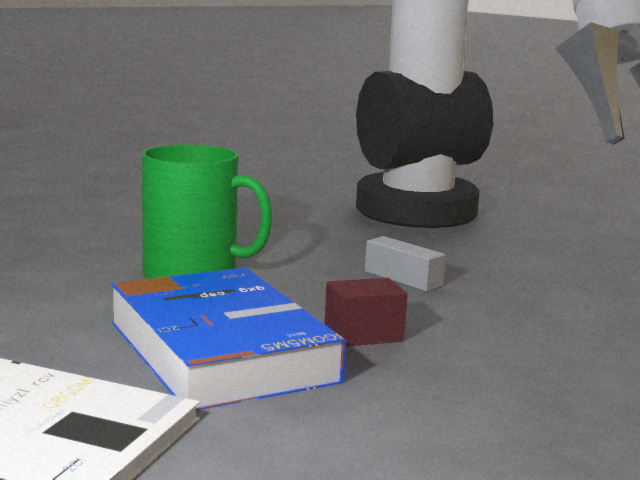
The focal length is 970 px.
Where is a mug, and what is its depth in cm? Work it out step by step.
Pixel: (195, 210)
Edges: (142, 211), (271, 211)
Size in pixels = 271 - 142 = 129 px
Physical size ≈ 11.5 cm
Distance from the camera = focal length × physical size / size in pixels = 970 × 11.5 / 129 = 86.5 cm
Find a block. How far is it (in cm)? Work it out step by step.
Pixel: (405, 263)
Edges: (366, 252), (443, 275)
Size in pixels = √((443 - 366)² + (275 - 252)²) = 80 px
Physical size ≈ 7.8 cm
Distance from the camera = focal length × physical size / size in pixels = 970 × 7.8 / 80 = 94.6 cm
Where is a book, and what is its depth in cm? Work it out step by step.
Pixel: (226, 337)
Edges: (134, 348), (326, 326)
Size in pixels = √((326 - 134)² + (348 - 326)²) = 193 px
Physical size ≈ 14.5 cm
Distance from the camera = focal length × physical size / size in pixels = 970 × 14.5 / 193 = 72.9 cm
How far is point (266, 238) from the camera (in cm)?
86.8
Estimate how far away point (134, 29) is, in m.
3.504
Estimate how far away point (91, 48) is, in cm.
279.9
